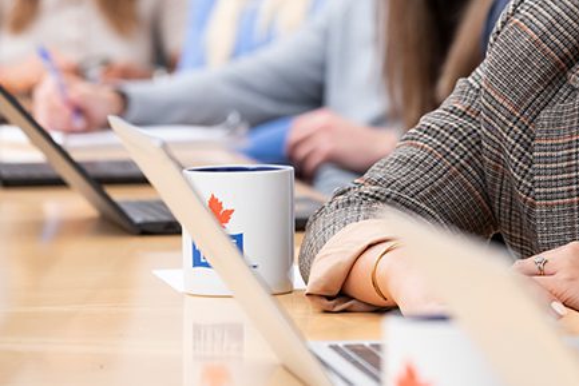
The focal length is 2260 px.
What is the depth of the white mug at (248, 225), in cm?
146.4
